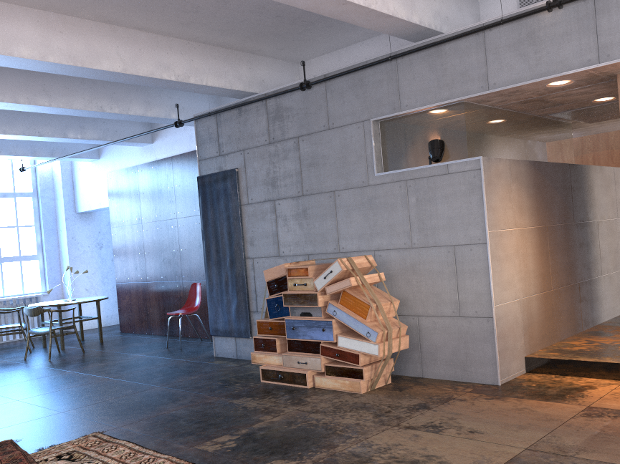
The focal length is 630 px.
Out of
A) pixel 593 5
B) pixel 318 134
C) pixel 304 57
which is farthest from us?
pixel 304 57

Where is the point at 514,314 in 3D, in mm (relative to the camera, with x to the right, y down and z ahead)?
(1998, 810, 6091)

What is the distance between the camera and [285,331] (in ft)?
22.1

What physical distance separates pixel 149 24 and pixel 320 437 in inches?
188

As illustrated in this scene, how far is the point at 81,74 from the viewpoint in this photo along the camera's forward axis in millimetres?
6958

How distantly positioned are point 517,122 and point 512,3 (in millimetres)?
1241

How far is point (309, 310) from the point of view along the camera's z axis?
6532 mm

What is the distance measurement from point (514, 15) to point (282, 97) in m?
3.04

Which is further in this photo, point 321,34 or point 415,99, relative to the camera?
point 321,34

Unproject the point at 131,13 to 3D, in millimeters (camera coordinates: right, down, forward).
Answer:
(-1825, -2235, 6673)

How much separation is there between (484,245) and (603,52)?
1924mm

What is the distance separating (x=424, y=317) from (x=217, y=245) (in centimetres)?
339

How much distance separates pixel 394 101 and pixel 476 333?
2478mm

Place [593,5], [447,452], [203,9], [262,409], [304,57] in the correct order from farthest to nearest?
[304,57] → [203,9] → [262,409] → [593,5] → [447,452]

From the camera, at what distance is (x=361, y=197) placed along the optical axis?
687 cm

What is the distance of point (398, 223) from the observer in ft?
21.4

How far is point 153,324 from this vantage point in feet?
38.9

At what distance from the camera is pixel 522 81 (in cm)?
550

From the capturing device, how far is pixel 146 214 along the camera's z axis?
38.8ft

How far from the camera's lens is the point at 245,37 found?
765cm

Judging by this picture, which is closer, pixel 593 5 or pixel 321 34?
pixel 593 5

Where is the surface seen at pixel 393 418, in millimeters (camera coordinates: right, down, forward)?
(676, 1514, 5089)

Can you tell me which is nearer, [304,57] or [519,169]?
[519,169]
